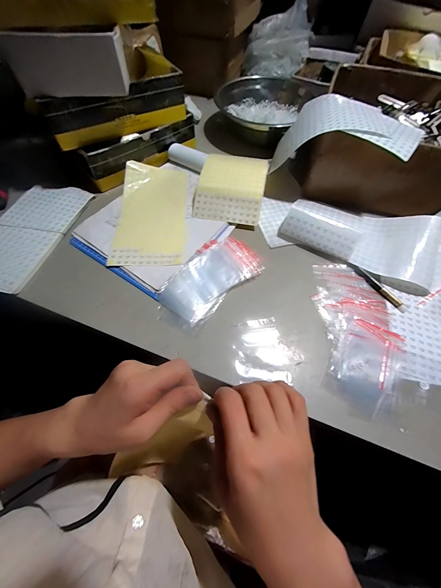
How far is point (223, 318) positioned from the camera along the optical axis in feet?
1.145

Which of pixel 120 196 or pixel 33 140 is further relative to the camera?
pixel 33 140

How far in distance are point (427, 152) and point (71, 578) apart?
66.6 cm

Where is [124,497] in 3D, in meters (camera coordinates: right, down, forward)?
(-0.117, 0.249, 0.288)

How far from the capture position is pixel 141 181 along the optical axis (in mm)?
473

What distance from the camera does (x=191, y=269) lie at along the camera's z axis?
0.378m

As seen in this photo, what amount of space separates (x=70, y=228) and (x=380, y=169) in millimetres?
555

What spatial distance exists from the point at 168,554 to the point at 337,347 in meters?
0.308

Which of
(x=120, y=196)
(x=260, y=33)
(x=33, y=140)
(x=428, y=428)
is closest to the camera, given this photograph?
(x=428, y=428)

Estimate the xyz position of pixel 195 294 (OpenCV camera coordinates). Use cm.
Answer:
(-3.8, 0.0, 36.1)

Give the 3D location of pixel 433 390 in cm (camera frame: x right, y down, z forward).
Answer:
(27.8, 12.5, 30.7)

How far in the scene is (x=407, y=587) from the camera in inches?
17.55

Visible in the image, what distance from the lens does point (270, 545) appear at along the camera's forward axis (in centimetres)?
15.9

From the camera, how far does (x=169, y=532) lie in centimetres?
26.4

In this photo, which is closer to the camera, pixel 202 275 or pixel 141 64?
pixel 202 275

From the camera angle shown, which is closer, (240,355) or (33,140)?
(240,355)

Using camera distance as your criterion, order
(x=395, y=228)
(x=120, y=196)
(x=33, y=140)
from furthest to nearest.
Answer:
(x=33, y=140) > (x=120, y=196) > (x=395, y=228)

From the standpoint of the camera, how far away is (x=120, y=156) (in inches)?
17.54

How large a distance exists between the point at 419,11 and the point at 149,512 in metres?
1.169

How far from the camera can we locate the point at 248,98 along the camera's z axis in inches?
24.08

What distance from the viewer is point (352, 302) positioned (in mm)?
359

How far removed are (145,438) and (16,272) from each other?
1.112 feet

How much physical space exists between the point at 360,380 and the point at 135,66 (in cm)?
71.8
